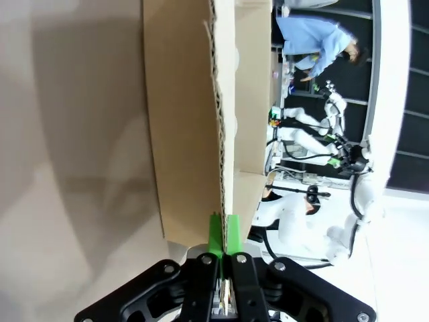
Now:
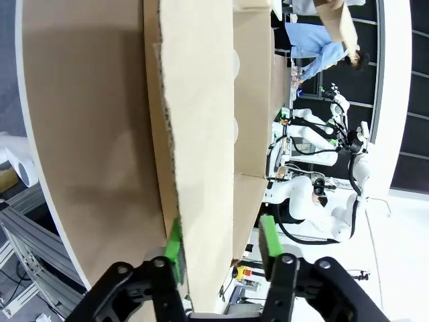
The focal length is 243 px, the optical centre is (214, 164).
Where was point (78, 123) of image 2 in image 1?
out of view
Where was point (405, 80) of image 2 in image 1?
[402, 77]
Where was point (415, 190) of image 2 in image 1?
[411, 190]
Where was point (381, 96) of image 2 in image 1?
[376, 93]
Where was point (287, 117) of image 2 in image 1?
[278, 118]
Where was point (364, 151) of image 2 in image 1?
[369, 170]
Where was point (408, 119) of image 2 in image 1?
[405, 117]
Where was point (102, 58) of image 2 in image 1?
out of view
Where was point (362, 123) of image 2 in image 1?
[369, 137]
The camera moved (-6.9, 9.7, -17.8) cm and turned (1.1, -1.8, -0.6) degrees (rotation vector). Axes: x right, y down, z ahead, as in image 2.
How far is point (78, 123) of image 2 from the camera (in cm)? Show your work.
Same point in image 1: out of view, so can't triangulate
Depth ≈ 17.5 cm
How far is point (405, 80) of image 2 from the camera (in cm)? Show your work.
Same point in image 1: (402, 77)
Lens distortion: too large to triangulate
Depth ≈ 335.7 cm
